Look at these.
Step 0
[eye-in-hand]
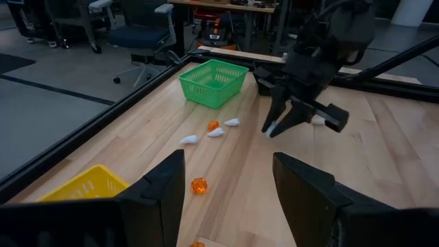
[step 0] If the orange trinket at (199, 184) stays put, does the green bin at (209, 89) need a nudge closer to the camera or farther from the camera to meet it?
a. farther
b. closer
b
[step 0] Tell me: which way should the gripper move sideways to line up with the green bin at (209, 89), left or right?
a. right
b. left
b
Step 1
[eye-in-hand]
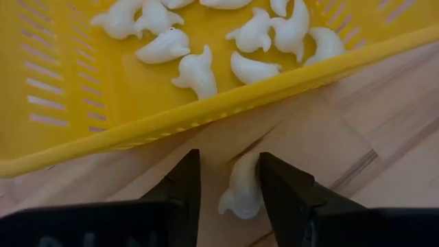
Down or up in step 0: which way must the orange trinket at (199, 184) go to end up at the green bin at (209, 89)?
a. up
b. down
a
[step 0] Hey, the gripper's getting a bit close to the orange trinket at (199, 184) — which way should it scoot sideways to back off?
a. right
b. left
a
